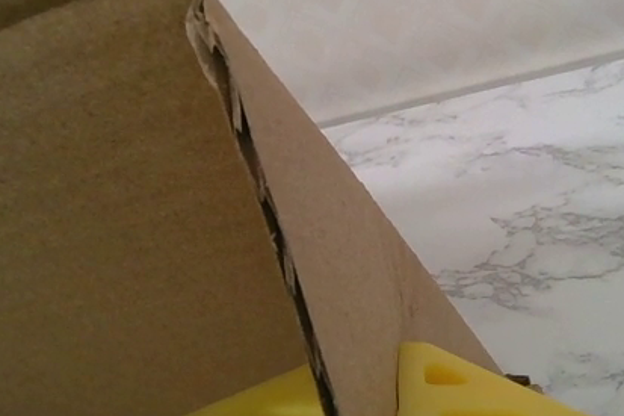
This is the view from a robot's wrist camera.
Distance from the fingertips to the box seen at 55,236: 83 millimeters.
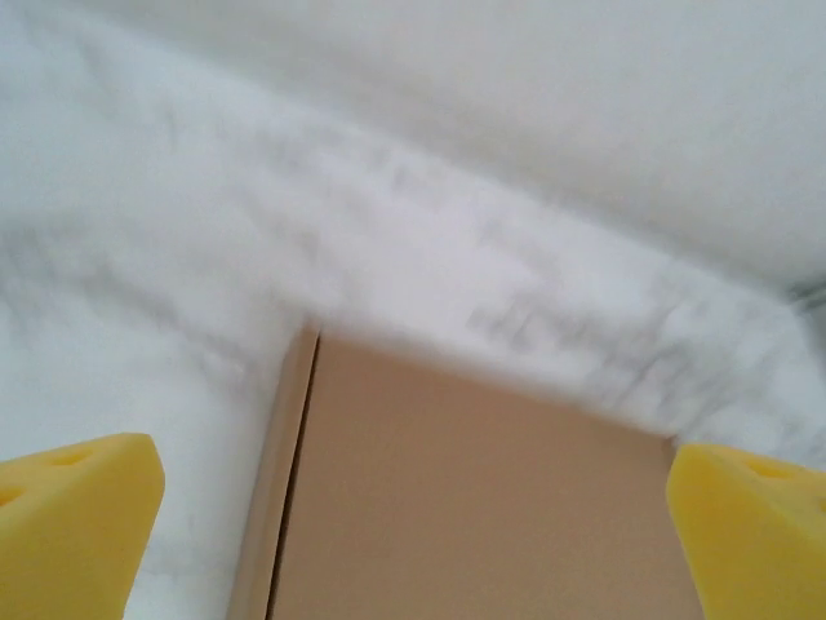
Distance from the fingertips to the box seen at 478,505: 198 millimeters.
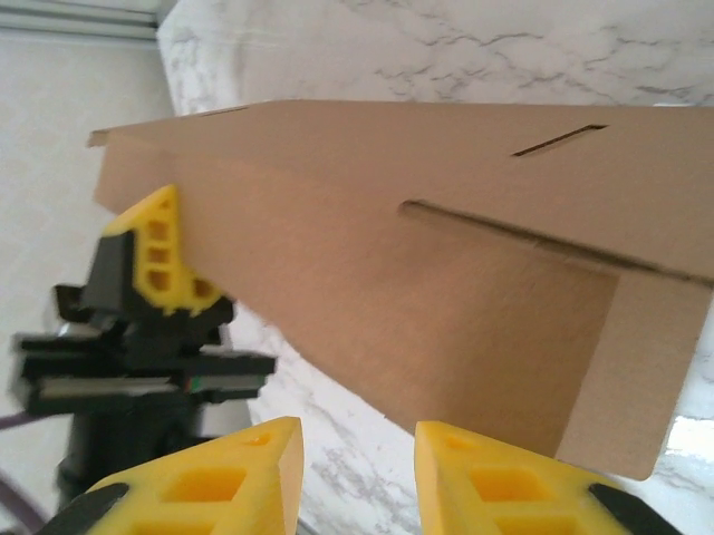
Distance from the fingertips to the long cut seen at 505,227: 55 millimeters.
